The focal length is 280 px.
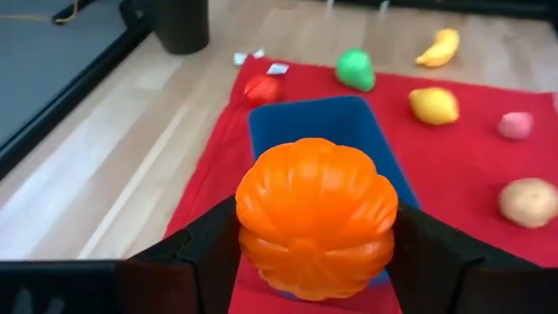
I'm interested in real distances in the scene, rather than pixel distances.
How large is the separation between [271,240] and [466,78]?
0.46 m

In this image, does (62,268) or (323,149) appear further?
(323,149)

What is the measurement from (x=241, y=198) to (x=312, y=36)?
47.7 cm

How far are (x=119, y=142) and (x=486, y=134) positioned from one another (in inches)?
17.96

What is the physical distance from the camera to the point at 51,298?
3.6 cm

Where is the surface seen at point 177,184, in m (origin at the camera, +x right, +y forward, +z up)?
(-0.115, 0.311, -0.027)

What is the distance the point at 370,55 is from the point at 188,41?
0.29m

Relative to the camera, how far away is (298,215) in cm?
7.7

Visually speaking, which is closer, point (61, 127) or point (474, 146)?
point (474, 146)

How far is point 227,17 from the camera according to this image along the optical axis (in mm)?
544

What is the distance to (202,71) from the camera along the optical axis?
43.8 centimetres

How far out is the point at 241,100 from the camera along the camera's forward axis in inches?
15.28

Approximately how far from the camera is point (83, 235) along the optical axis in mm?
275

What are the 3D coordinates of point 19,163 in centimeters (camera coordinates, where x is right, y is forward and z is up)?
(-31.2, 33.4, -0.5)

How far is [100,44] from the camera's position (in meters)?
2.03

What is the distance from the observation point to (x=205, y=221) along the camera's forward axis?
8.1 cm

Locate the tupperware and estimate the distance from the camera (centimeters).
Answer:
(320, 125), 32.4 centimeters

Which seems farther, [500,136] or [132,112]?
[132,112]

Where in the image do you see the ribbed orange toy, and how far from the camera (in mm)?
(317,216), 76 mm
